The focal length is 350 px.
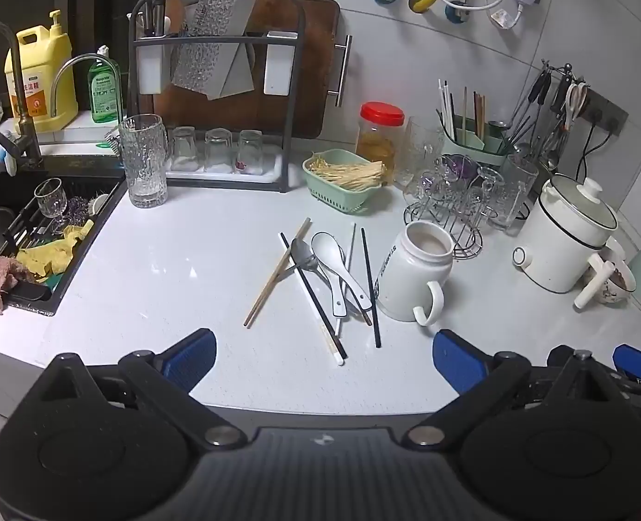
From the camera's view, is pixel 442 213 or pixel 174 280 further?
pixel 442 213

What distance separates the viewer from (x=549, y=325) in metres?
0.520

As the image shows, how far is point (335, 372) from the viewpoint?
0.417 m

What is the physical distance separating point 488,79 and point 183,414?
85.1 cm

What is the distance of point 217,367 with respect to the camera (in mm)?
396

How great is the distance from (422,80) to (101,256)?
72.4 cm

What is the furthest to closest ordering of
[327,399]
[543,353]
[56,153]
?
[56,153] > [543,353] > [327,399]

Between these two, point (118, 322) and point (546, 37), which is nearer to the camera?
point (118, 322)

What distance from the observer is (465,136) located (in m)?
0.686

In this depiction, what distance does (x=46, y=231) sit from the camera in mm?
591

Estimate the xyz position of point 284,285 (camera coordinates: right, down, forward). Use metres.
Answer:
(-0.053, 0.037, 0.507)

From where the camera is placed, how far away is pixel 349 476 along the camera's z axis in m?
0.050

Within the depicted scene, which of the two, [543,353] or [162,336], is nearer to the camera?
[162,336]

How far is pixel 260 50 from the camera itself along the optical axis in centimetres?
50.2

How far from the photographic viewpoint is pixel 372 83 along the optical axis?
68.0 centimetres

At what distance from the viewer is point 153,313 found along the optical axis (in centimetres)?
43.1

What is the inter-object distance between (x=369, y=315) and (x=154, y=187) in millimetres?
435

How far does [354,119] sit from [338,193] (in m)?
0.242

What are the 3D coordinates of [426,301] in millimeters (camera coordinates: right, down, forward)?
(143, 56, 453)

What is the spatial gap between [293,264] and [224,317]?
0.143 metres

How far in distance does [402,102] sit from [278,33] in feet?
1.119

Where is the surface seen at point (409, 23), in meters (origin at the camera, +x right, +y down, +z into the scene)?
(0.183, -0.489, 0.580)

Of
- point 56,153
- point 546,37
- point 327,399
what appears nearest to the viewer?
point 327,399
